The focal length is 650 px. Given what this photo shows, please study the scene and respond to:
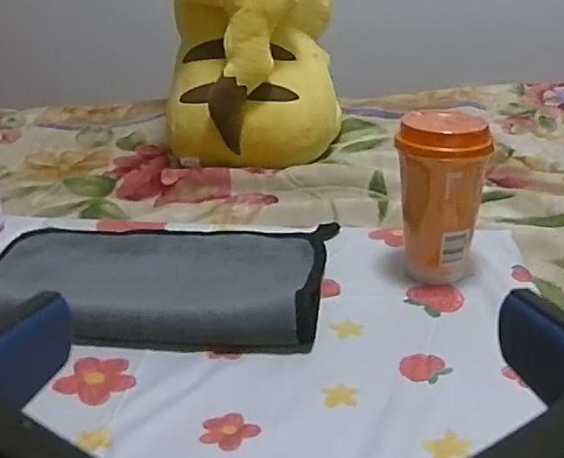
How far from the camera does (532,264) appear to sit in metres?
0.581

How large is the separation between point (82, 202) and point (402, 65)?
1285 millimetres

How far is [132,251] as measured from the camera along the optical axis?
0.596m

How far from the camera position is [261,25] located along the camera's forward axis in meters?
0.783

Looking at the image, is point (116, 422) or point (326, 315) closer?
point (116, 422)

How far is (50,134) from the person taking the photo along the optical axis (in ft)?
3.473

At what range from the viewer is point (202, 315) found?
1.546 feet

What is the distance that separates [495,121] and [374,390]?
701 millimetres

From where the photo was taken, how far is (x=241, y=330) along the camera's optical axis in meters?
0.465

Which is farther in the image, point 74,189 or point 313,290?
point 74,189

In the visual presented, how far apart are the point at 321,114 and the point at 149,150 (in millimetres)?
276

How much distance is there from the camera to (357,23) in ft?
5.868

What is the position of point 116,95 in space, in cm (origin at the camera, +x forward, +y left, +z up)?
(193.5, 51.4, 40.8)

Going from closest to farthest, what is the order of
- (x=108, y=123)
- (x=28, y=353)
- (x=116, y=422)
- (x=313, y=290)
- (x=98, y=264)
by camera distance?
(x=28, y=353) < (x=116, y=422) < (x=313, y=290) < (x=98, y=264) < (x=108, y=123)

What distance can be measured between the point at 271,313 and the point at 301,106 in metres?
0.450

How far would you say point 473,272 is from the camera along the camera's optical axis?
1.840ft

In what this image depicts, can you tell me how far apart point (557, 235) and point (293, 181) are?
1.113ft

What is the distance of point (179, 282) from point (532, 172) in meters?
0.519

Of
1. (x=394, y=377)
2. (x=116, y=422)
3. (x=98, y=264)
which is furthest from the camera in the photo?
(x=98, y=264)

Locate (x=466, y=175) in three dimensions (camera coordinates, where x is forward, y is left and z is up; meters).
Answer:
(0.499, -0.146, 0.040)

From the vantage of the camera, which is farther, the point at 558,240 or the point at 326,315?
the point at 558,240

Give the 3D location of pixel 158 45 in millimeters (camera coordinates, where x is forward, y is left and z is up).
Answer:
(1860, 371, 542)

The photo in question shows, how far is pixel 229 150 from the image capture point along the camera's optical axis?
0.848 meters
